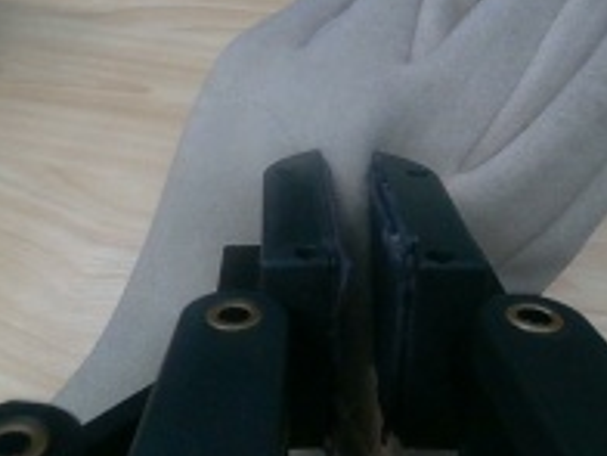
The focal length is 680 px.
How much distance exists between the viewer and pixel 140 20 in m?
0.37

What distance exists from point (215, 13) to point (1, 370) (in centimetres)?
21.6

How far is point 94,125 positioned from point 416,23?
0.24 m

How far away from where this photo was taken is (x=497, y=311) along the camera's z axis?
0.228 feet

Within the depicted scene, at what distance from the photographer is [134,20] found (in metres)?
0.37

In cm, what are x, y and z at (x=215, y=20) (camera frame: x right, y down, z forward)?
(-4.8, -11.4, 36.0)

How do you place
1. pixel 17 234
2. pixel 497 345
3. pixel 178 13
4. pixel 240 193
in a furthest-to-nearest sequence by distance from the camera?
pixel 178 13 → pixel 17 234 → pixel 240 193 → pixel 497 345

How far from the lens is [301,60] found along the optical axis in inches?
4.23

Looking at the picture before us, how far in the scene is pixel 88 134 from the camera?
0.32 metres

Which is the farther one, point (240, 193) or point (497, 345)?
point (240, 193)

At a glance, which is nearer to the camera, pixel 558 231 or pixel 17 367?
pixel 558 231

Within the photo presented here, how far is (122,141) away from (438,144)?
234 millimetres

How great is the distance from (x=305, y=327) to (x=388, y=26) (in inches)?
2.31

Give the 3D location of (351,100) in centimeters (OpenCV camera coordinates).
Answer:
(0.7, -1.9, 10.1)

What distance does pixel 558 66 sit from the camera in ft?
0.35

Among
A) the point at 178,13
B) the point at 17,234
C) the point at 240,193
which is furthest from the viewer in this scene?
the point at 178,13

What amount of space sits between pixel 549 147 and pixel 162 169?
0.22m

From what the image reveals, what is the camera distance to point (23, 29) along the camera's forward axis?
1.225 ft

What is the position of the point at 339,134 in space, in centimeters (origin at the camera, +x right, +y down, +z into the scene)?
(0.5, -1.4, 9.9)

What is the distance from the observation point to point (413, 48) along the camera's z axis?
0.11m

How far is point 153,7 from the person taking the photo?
37.3 cm

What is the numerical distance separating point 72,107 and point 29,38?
7.1cm

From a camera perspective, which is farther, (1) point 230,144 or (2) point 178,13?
(2) point 178,13
